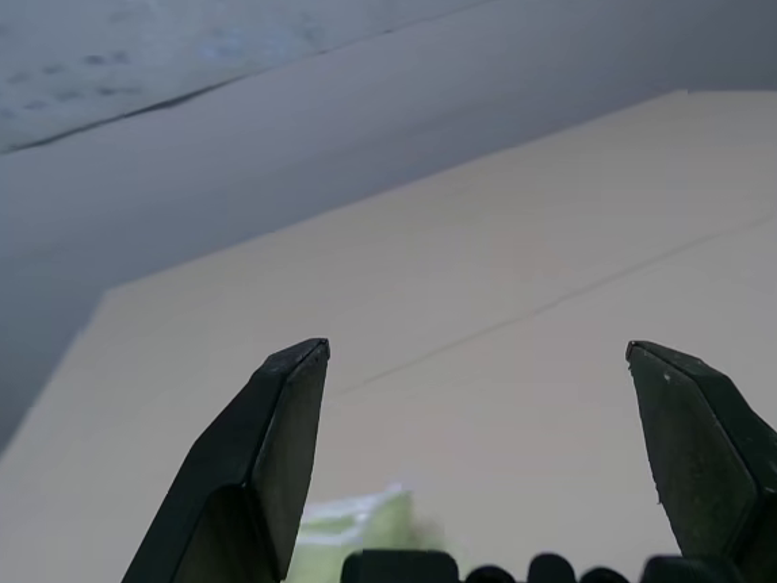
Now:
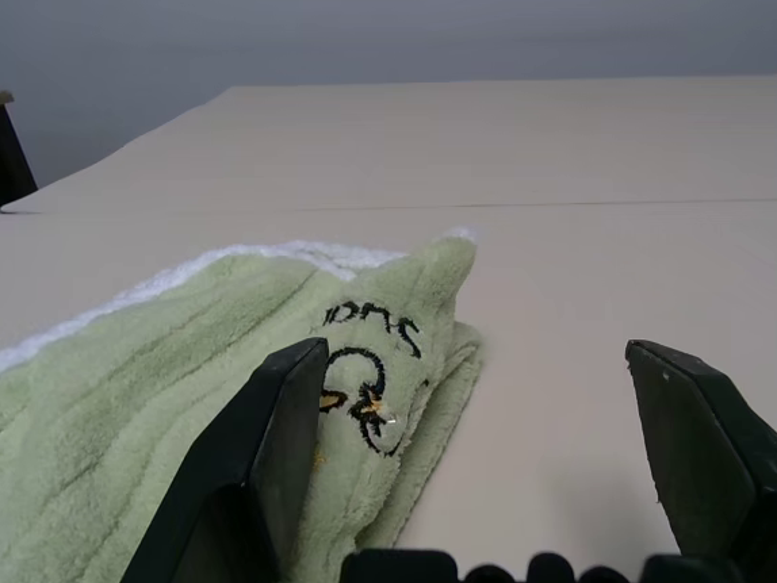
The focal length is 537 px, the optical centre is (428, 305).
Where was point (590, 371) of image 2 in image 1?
[521, 523]
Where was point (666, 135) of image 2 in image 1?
[513, 237]
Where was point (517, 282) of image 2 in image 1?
[444, 452]
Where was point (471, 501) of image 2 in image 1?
out of view
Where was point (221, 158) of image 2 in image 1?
[147, 399]
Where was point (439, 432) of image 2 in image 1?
out of view
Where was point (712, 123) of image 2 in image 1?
[545, 210]
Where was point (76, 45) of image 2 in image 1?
out of view
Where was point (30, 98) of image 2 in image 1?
out of view
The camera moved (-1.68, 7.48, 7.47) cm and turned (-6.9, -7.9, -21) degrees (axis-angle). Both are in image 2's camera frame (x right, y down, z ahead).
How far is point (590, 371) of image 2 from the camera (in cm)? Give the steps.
Same point in image 1: (521, 523)
Lens distortion: small
Corrected for the turn = (521, 523) rotated by (6.9, 7.9, 21) degrees = (520, 487)
Disparity in y = 487 - 371 = 116 px
Pixels from centre = 487 - 305 = 182 px
Depth = (focal length · move down - pixels from centre · move ahead) / disparity = (537 · 7.48 - 182 · 7.47) / 116 = (4016.76 - 1359.54) / 116 = 2657.22 / 116 = 22.9 cm
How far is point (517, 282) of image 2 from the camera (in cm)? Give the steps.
Same point in image 1: (444, 452)
Lens distortion: small
Corrected for the turn = (444, 452) rotated by (6.9, 7.9, 21) degrees = (474, 396)
Disparity in y = 396 - 282 = 114 px
Pixels from centre = 396 - 305 = 91 px
Depth = (focal length · move down - pixels from centre · move ahead) / disparity = (537 · 7.48 - 91 · 7.47) / 114 = (4016.76 - 679.77) / 114 = 3336.99 / 114 = 29.3 cm
